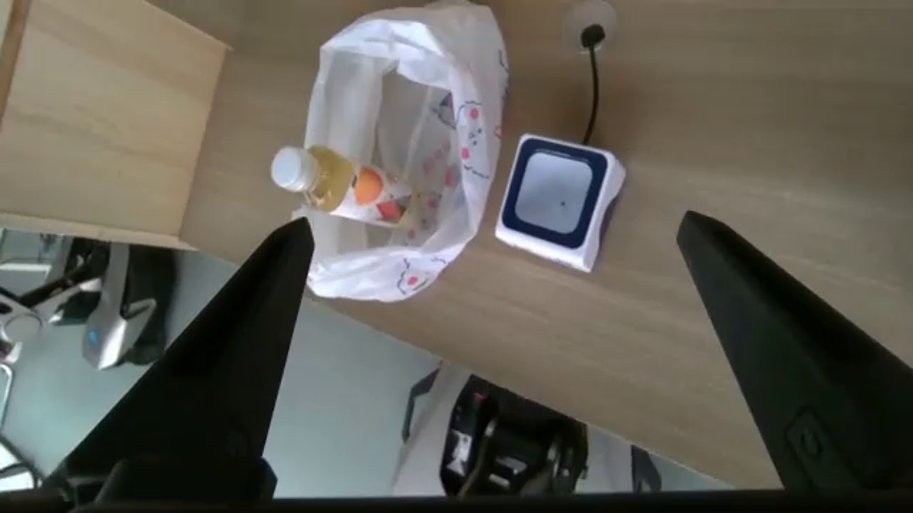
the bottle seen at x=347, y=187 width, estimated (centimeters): 5
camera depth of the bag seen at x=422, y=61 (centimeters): 49
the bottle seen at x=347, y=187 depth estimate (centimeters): 47
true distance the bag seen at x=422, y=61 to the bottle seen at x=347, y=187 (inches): 6
